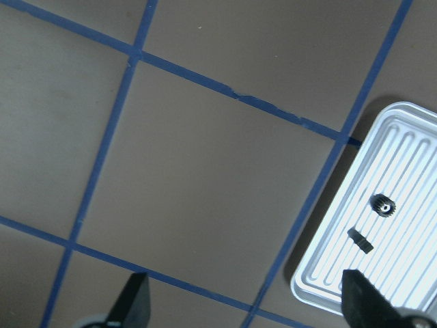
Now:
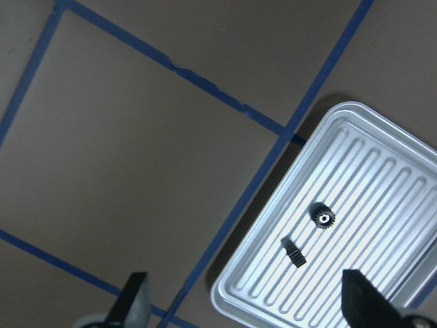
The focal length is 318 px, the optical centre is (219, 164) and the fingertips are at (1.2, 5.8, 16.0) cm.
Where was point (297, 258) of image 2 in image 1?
[365, 246]
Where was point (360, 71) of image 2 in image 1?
[403, 73]
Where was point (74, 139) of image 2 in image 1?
[155, 166]
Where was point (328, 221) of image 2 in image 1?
[389, 209]
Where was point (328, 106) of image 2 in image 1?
[378, 109]
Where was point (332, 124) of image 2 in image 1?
[383, 123]
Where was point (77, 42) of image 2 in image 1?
[151, 86]
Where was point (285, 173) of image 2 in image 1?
[345, 173]
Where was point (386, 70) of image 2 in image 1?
[427, 68]
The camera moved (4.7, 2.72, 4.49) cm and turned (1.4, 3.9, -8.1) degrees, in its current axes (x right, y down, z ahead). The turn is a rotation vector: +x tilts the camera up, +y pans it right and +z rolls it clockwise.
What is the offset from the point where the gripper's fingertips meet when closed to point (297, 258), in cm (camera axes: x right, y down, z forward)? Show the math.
In image 1: (365, 246)
Lens distortion: small
Corrected for the turn = (365, 246) rotated by (-1.4, -3.9, 8.1) degrees = (327, 270)
Parallax in x = 327 - 297 = 30 px
Pixels from centre = 327 - 219 = 108 px
Depth = (focal length * move right - pixels from centre * move ahead) / parallax = (318 * 4.7 - 108 * 4.49) / 30 = (1494.6 - 484.92) / 30 = 1009.68 / 30 = 33.7 cm
Right of the camera = (x - centre x) * depth / focal length = (297 - 219) * 33.7 / 318 = 8.3 cm
Down from the camera = (y - centre y) * depth / focal length = (258 - 164) * 33.7 / 318 = 10.0 cm
Offset = (right, down, depth) - fingertips = (8.3, 10.0, 33.7) - (1.2, 5.8, 16.0) = (7.1, 4.2, 17.7) cm
Would the fingertips close on that exact spot? no
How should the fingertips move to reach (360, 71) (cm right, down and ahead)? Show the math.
In image 1: (403, 73)
Lens distortion: small
Corrected for the turn = (403, 73) rotated by (-1.4, -3.9, 8.1) degrees = (384, 109)
Parallax in y = 109 - 71 = 38 px
Pixels from centre = 109 - 164 = -55 px
Depth = (focal length * move down - pixels from centre * move ahead) / parallax = (318 * 2.72 - (-55) * 4.49) / 38 = (864.96 - (-246.95)) / 38 = 1111.91 / 38 = 29.3 cm
Right of the camera = (x - centre x) * depth / focal length = (360 - 219) * 29.3 / 318 = 13.0 cm
Down from the camera = (y - centre y) * depth / focal length = (71 - 164) * 29.3 / 318 = -8.6 cm
Offset = (right, down, depth) - fingertips = (13.0, -8.6, 29.3) - (1.2, 5.8, 16.0) = (11.8, -14.4, 13.3) cm
Would the fingertips close on that exact spot? no
